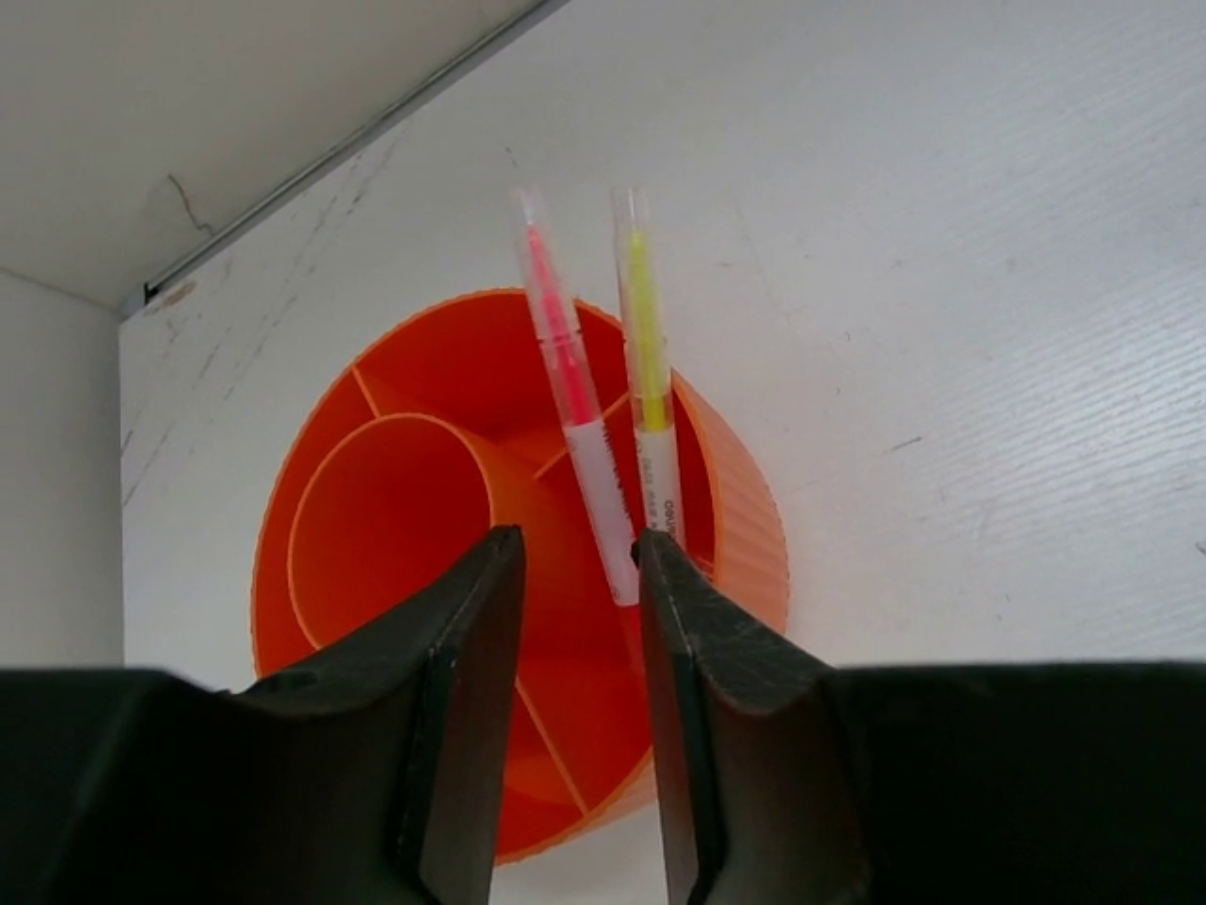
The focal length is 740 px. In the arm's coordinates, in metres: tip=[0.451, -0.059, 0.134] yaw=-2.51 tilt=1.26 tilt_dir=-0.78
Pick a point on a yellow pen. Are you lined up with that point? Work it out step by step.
Yellow pen: at (654, 462)
Spot straight below the gripper: (747, 612)
Offset right in the image ~ 0.006 m, after correcting for the viewing angle (in raw pixels, the point is left of the landing spot)
Offset up in the image ~ 0.024 m
Image right, in the arm's axes = (cos(yaw), sin(yaw)) = (cos(-2.51), sin(-2.51)) = (-0.807, -0.590)
Image up, in the arm's axes = (-sin(yaw), cos(yaw)) = (0.590, -0.807)
Move = offset right * image right + offset up * image up = 0.006 * (-0.807, -0.590) + 0.024 * (0.590, -0.807) = (0.009, -0.023) m
New position = tip + move = (0.451, -0.059) + (0.009, -0.023) = (0.460, -0.082) m
Length of the move = sqrt(0.009**2 + (-0.023)**2) = 0.025 m
Lined up (within 0.02 m)? 0.025 >= 0.02, so no
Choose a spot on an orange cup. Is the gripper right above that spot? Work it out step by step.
Orange cup: at (434, 444)
Spot straight below the gripper: (747, 612)
Offset right in the image ~ -0.044 m
Offset up in the image ~ 0.030 m
Image right, in the arm's axes = (cos(yaw), sin(yaw)) = (cos(-2.51), sin(-2.51)) = (-0.807, -0.590)
Image up, in the arm's axes = (-sin(yaw), cos(yaw)) = (0.590, -0.807)
Move = offset right * image right + offset up * image up = -0.044 * (-0.807, -0.590) + 0.030 * (0.590, -0.807) = (0.053, 0.002) m
New position = tip + move = (0.451, -0.059) + (0.053, 0.002) = (0.504, -0.057) m
Length of the move = sqrt(0.053**2 + 0.002**2) = 0.053 m
Lined up (within 0.02 m)? 0.053 >= 0.02, so no
